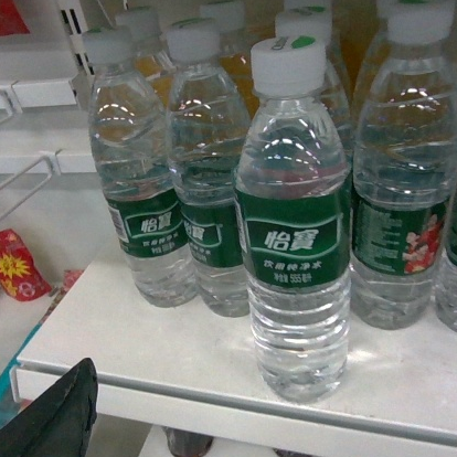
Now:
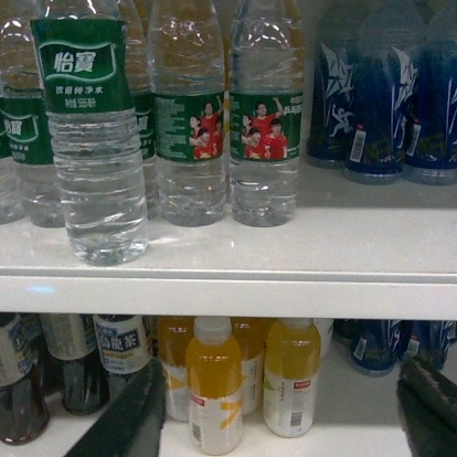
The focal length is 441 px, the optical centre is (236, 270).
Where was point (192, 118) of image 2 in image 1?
[410, 234]
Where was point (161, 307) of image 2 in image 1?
[361, 456]
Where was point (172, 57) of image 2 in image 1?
[393, 168]
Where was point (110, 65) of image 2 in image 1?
[334, 238]
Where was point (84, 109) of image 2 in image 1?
[297, 284]
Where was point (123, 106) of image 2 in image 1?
[341, 272]
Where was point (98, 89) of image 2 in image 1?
[316, 265]
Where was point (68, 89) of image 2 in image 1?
[280, 265]
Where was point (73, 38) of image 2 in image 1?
[292, 217]
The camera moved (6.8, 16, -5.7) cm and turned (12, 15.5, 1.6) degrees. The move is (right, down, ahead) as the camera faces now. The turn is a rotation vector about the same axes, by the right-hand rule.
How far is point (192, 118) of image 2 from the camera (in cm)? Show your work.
Same point in image 1: (410, 234)
Lens distortion: small
With the camera's turn undone = (410, 234) rotated by (-12, -15.5, -1.6) degrees = (283, 324)
Shift in y = 324 - 118 = 206 px
Pixels from centre = 324 - 270 = 54 px
Depth = (focal length · move down - pixels from centre · move ahead) / shift = (441 · 16 - 54 · (-5.7)) / 206 = (7056 - (-307.8)) / 206 = 7363.8 / 206 = 35.7 cm
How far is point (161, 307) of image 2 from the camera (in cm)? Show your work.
Same point in image 1: (361, 456)
Lens distortion: small
With the camera's turn undone = (361, 456) rotated by (-12, -15.5, -1.6) degrees = (252, 564)
Shift in y = 564 - 307 = 257 px
Pixels from centre = 564 - 270 = 294 px
Depth = (focal length · move down - pixels from centre · move ahead) / shift = (441 · 16 - 294 · (-5.7)) / 257 = (7056 - (-1675.8)) / 257 = 8731.8 / 257 = 34.0 cm
